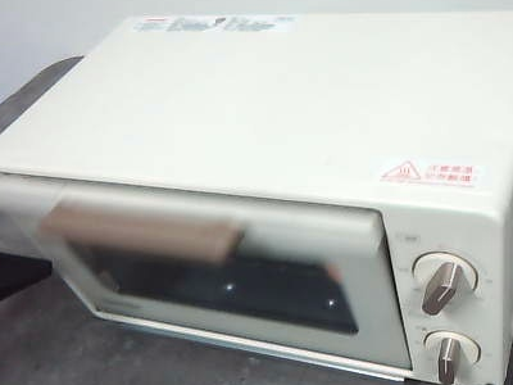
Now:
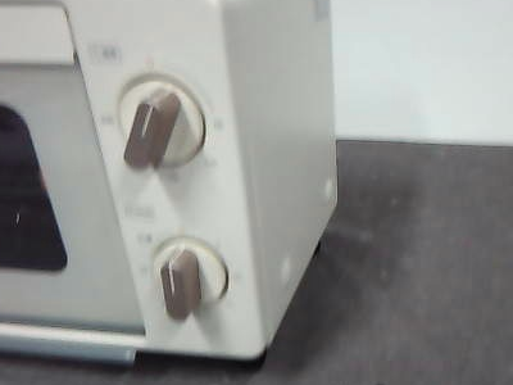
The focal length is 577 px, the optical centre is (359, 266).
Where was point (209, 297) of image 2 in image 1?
[465, 362]
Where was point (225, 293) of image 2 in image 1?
[477, 362]
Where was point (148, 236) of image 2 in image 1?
[423, 327]
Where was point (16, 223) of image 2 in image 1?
[323, 305]
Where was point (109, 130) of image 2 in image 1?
[404, 274]
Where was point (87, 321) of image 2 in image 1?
[369, 356]
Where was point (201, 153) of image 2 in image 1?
[472, 292]
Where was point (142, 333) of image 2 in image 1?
[410, 369]
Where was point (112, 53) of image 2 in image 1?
[413, 238]
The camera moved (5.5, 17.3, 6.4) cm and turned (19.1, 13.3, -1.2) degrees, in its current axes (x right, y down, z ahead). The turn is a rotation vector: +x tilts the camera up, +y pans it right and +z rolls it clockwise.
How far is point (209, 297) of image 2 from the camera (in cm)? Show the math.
Match in image 1: (465, 362)
Lens distortion: small
Corrected for the turn = (465, 362) rotated by (-19.1, -13.3, 1.2) degrees = (329, 578)
Parallax in y = 578 - 297 = 281 px
Pixels from centre = 578 - 266 = 312 px
Depth = (focal length · move down - pixels from centre · move ahead) / parallax = (577 · 17.3 - 312 · 6.4) / 281 = (9982.1 - 1996.8) / 281 = 7985.3 / 281 = 28.4 cm
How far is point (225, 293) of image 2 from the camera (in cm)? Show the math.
Match in image 1: (477, 362)
Lens distortion: small
Corrected for the turn = (477, 362) rotated by (-19.1, -13.3, 1.2) degrees = (342, 577)
Parallax in y = 577 - 293 = 284 px
Pixels from centre = 577 - 266 = 311 px
Depth = (focal length · move down - pixels from centre · move ahead) / parallax = (577 · 17.3 - 311 · 6.4) / 284 = (9982.1 - 1990.4) / 284 = 7991.7 / 284 = 28.1 cm
